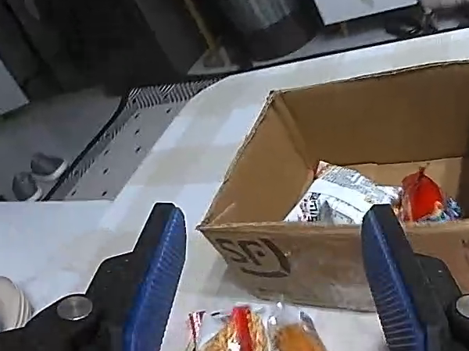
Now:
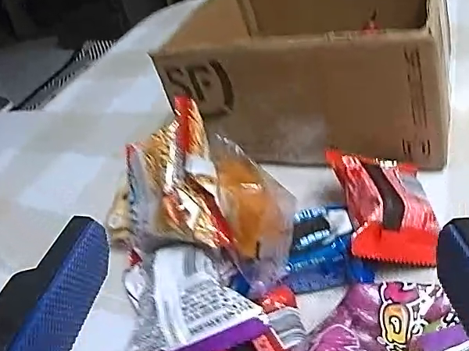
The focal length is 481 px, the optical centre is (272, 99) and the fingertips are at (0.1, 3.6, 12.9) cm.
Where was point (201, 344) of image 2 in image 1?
out of view
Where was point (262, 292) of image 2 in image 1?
out of view
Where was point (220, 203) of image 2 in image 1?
out of view
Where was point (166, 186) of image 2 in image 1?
out of view
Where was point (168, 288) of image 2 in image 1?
out of view
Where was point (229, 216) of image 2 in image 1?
out of view
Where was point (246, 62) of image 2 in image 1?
[297, 239]
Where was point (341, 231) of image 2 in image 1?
out of view
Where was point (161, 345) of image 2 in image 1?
out of view
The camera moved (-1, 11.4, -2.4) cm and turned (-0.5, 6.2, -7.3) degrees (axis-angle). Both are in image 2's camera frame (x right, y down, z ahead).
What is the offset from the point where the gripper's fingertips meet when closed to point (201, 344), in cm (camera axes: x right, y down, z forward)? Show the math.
Same point in image 1: out of view, so can't triangulate
Depth by eye: about 21.9 cm
Right of the camera: about -3.6 cm
Down from the camera: about 12.4 cm
Offset = (right, down, depth) - fingertips = (-3.6, 12.4, 21.9) - (0.1, 3.6, 12.9) = (-3.7, 8.8, 9.0) cm
Is that point where the fingertips would close? no
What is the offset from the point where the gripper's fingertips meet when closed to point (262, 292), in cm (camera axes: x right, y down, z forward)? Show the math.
Same point in image 1: out of view, so can't triangulate
Depth by eye: about 25.2 cm
Right of the camera: about -0.6 cm
Down from the camera: about 10.7 cm
Offset = (right, down, depth) - fingertips = (-0.6, 10.7, 25.2) - (0.1, 3.6, 12.9) = (-0.7, 7.1, 12.3) cm
Is that point where the fingertips would close? no
